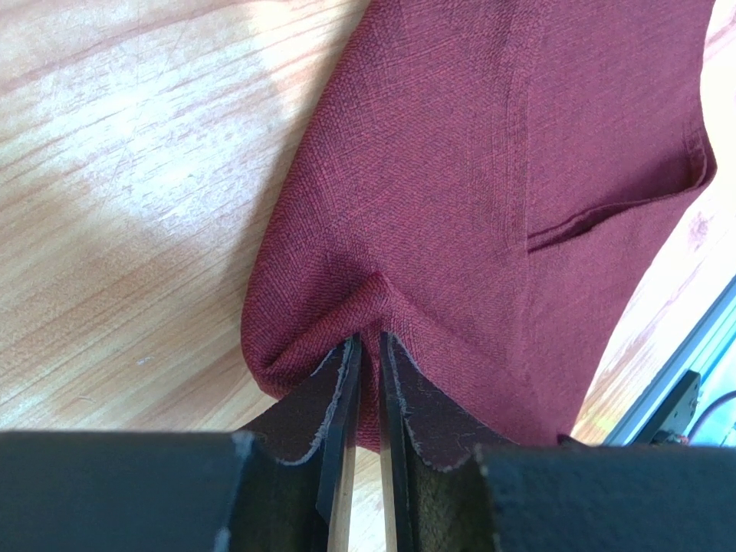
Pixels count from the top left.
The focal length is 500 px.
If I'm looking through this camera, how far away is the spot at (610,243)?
10.3 inches
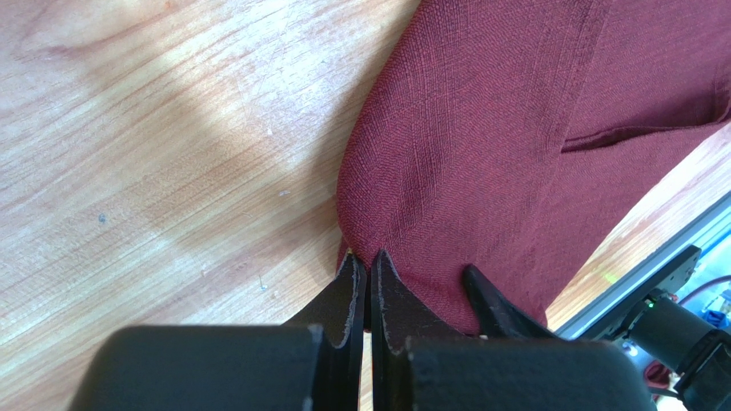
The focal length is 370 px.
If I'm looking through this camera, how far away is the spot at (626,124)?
8.9 inches
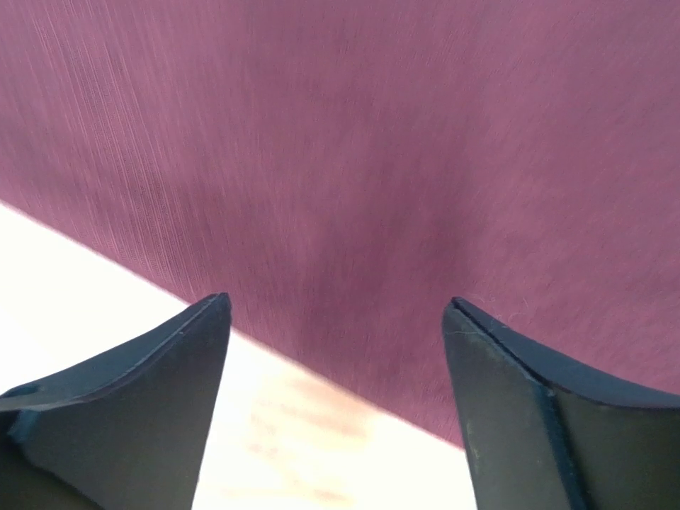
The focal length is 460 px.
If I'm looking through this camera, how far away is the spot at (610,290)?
8.4 inches
